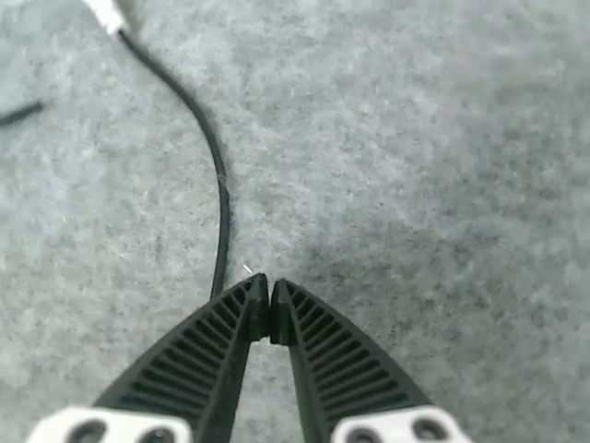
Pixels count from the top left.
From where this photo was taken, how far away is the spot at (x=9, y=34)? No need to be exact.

7 in

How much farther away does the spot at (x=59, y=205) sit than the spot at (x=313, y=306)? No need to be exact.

2 in

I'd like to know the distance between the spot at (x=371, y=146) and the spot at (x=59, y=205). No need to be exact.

5 in

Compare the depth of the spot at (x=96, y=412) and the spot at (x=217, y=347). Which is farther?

The spot at (x=217, y=347)

